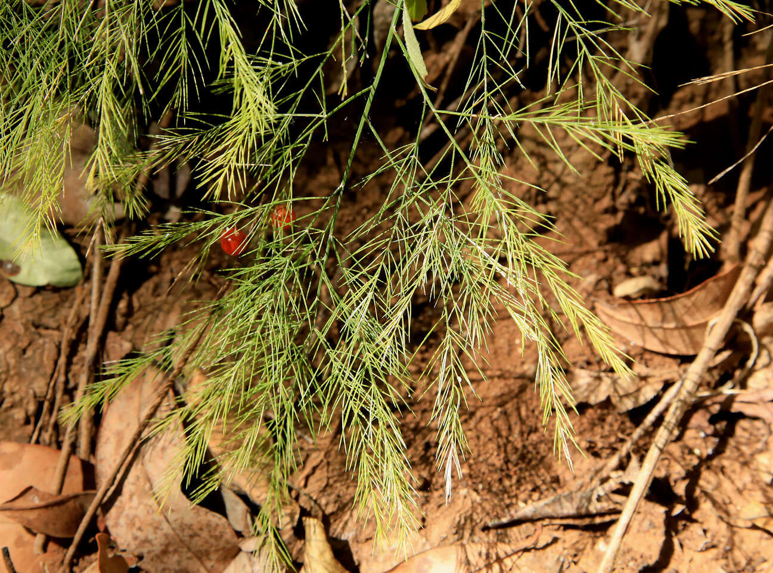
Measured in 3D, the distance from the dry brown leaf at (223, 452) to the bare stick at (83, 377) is 6 centimeters.
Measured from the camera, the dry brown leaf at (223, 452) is 24 centimeters away.
